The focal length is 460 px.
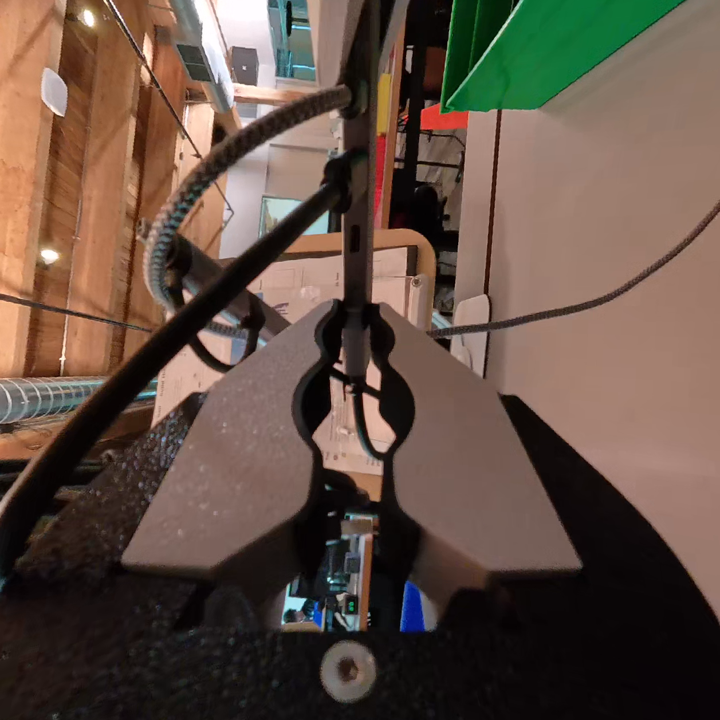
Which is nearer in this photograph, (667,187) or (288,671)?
(288,671)

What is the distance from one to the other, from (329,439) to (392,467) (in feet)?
1.709

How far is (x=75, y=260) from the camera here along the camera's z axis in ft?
14.242

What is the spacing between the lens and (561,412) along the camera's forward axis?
1.283 ft

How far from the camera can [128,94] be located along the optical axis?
4.417 meters

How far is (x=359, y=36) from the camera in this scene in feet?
0.368

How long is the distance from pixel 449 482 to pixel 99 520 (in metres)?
0.055

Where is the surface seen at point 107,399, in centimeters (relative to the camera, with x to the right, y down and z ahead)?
(-4.5, 0.7, 8.1)

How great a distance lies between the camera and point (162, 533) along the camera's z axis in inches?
2.69

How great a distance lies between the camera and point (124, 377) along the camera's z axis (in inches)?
3.26

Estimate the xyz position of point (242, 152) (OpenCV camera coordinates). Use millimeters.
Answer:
(-25, -44, 98)

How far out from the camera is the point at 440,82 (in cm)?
437.4

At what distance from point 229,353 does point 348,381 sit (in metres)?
0.555

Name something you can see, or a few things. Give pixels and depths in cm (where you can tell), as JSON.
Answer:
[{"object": "slim dark grey hub", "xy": [357, 186], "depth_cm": 12.7}, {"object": "braided grey cable", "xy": [233, 150]}, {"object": "green bin", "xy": [577, 19], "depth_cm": 30.0}, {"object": "black cable", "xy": [134, 370]}]

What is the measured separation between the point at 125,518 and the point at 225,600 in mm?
22

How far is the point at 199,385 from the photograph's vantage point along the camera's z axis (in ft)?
2.318
